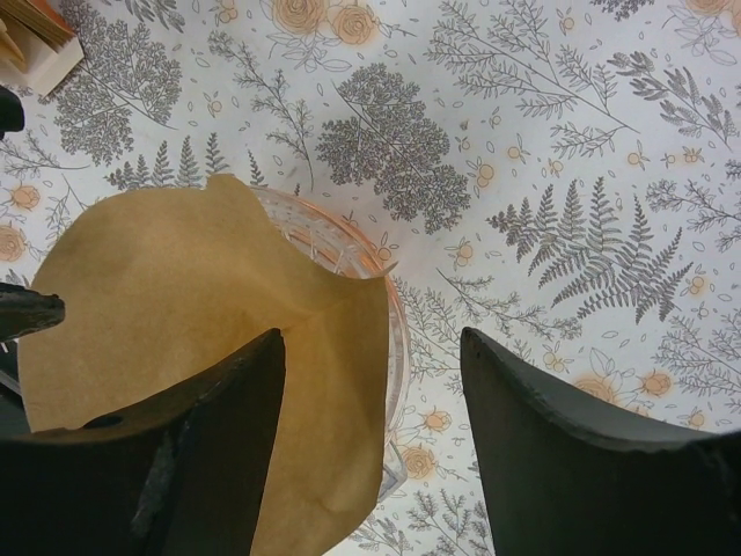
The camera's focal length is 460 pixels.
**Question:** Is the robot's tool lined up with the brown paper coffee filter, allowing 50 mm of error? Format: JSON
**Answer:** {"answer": false}

